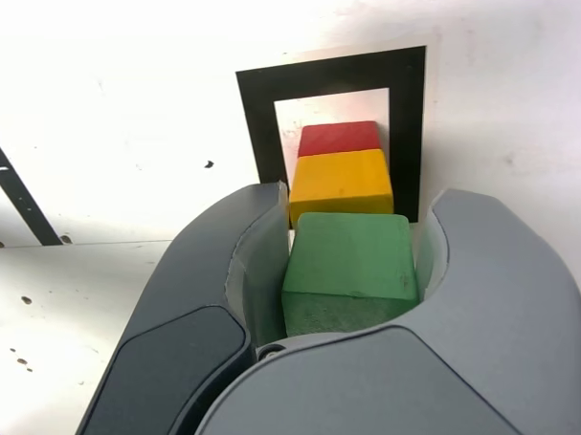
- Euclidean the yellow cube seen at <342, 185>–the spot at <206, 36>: 11.0 centimetres
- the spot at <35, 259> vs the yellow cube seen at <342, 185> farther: The spot at <35, 259>
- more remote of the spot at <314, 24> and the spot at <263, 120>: The spot at <263, 120>
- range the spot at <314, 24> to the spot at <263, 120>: 5.7 centimetres
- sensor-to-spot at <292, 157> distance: 22.5 centimetres
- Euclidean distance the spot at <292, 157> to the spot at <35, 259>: 23.8 centimetres
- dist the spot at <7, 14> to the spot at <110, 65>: 5.6 centimetres
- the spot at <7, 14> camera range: 19.6 centimetres
